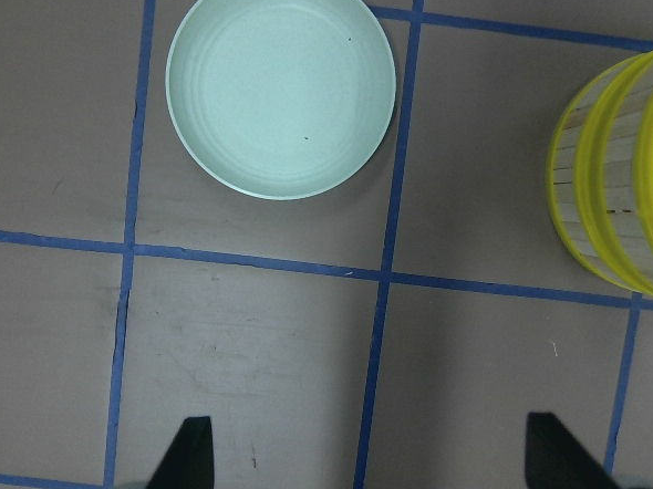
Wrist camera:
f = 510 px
The spot at pixel x=209, y=173 vs the spot at pixel x=198, y=447: is the first one nearer the camera?
A. No
B. Yes
A
Measure how far the spot at pixel x=198, y=447 and the spot at pixel x=157, y=298 are from each other.
A. 14.7 inches
B. 9.8 inches
A
Can you tell how far the spot at pixel x=563, y=195 is from the camera?
A. 11.7 inches
B. 17.7 inches
C. 26.9 inches
D. 7.7 inches
B
Could you tell me how far apart the spot at pixel x=135, y=102 and the spot at pixel x=209, y=173 really are?
A. 1.5 inches
B. 2.3 inches
C. 3.6 inches
C
How far back from the lens is the spot at pixel x=503, y=411?
A. 10.3 inches
B. 19.6 inches
B
Say the depth of the spot at pixel x=135, y=102.
A. 18.5 inches
B. 11.8 inches
A
